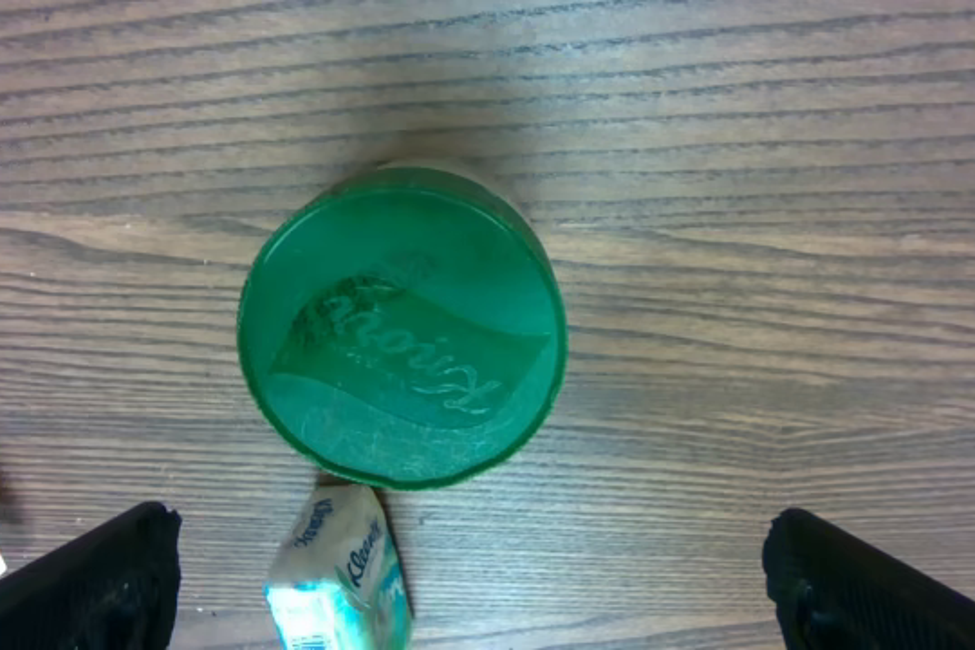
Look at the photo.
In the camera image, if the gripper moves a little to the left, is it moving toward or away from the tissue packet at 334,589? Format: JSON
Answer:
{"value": "toward"}
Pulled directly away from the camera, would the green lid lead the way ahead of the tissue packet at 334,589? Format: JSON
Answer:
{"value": "no"}
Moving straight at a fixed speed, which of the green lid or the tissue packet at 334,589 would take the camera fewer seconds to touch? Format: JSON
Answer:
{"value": "the green lid"}
